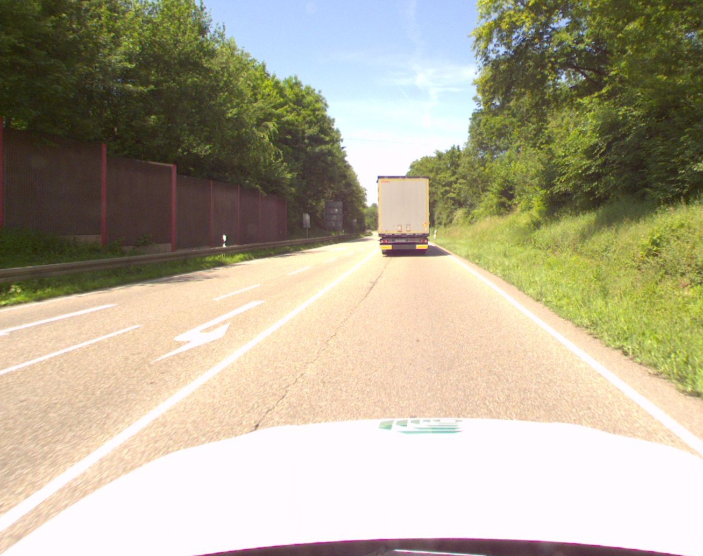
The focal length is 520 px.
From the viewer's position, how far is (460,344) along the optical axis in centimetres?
656

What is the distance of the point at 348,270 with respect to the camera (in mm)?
18220

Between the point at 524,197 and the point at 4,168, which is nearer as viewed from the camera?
the point at 4,168

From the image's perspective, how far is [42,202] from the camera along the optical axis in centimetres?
1884

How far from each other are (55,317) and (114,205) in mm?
12621

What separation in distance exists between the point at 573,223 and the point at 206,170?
932 inches

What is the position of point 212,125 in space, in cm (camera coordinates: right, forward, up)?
(-737, 2874, 825)

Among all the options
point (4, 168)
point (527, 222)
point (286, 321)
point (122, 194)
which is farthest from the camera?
point (527, 222)

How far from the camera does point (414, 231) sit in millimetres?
24821

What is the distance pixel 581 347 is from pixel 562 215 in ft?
59.1

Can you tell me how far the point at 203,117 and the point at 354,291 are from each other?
20149 millimetres

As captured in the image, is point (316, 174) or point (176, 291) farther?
point (316, 174)

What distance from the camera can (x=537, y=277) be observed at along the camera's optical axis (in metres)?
12.7

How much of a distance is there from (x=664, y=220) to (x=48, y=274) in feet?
49.6

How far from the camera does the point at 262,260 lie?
87.1ft

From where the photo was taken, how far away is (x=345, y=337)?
7.22m

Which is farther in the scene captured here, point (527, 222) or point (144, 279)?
point (527, 222)

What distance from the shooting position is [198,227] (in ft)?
89.9

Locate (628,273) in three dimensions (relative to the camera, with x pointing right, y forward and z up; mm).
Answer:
(6169, 10944, 91)

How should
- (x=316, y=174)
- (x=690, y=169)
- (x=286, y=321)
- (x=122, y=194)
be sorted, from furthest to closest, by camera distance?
(x=316, y=174)
(x=122, y=194)
(x=690, y=169)
(x=286, y=321)

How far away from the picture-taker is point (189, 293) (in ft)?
44.0

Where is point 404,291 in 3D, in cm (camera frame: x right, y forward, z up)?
(124, 1176, -29)

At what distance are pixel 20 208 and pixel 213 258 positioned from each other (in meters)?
8.44
